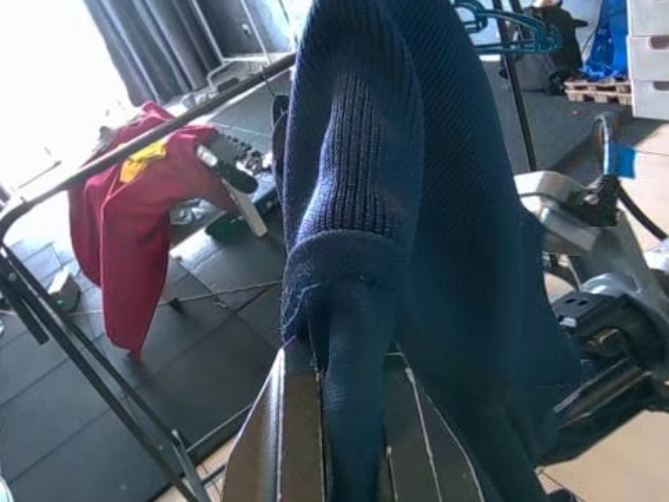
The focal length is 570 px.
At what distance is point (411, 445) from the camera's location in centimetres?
7.0

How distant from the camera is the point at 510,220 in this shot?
11.6 cm

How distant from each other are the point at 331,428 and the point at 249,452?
11 mm

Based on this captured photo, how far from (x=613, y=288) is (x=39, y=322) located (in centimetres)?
81.1

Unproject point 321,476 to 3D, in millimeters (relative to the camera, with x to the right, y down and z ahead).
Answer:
(-2, 27, 66)

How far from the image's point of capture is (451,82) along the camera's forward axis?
0.105m

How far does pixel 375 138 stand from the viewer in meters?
0.096

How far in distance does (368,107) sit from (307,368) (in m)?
0.046

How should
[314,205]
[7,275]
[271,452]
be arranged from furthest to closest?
[7,275] > [314,205] > [271,452]

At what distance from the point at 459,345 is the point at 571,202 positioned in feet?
0.752

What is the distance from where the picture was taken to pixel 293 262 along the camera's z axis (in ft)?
0.288

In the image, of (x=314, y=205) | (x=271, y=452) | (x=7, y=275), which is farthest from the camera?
(x=7, y=275)

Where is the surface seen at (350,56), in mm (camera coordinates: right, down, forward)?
(3, -34, 101)

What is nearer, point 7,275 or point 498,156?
point 498,156

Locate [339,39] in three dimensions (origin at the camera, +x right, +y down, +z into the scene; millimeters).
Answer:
(1, -38, 103)

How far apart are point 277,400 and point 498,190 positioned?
0.066m

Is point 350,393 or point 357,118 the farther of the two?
point 357,118

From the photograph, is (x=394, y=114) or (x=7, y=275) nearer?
(x=394, y=114)

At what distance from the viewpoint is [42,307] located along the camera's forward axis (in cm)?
83.6

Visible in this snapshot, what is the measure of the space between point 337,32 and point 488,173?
40 millimetres

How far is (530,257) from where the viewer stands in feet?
0.462

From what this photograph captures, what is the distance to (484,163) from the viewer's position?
113 mm

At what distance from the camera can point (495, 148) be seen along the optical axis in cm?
11.5
